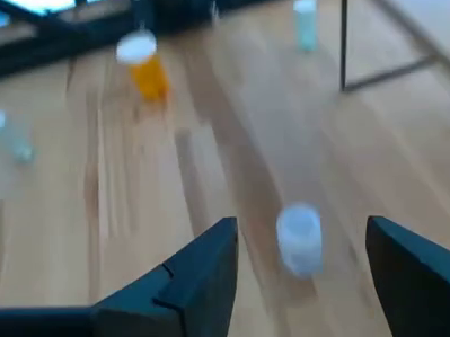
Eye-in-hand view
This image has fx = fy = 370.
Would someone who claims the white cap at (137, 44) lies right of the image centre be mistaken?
yes
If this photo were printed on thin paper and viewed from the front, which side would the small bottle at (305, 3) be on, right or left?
right
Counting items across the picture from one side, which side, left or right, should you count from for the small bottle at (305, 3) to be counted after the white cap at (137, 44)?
left
